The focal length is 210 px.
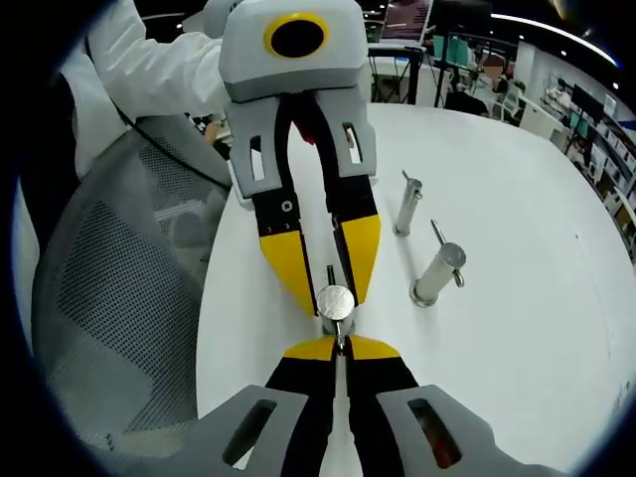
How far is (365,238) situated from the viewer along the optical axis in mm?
104

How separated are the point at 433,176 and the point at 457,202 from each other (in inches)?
2.16

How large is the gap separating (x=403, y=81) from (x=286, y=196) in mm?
2162

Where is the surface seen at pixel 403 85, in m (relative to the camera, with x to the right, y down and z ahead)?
(0.698, -1.504, 1.511)

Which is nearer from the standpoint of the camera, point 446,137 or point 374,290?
point 374,290

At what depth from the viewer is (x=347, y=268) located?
0.351ft

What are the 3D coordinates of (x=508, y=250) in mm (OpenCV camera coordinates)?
(211, 9, 185)

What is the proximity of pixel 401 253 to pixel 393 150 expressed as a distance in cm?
19.6

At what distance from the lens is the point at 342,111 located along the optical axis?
0.339 ft

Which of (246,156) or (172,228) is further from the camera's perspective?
(172,228)

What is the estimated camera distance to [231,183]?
11.46 inches

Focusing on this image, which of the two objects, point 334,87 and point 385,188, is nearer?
point 334,87

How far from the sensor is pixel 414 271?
18.2 centimetres

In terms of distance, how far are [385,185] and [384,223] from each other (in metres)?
0.065

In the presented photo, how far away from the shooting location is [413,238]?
8.02 inches

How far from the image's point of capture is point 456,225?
0.692 feet

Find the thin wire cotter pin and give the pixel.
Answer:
(330,274)

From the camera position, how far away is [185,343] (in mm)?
165
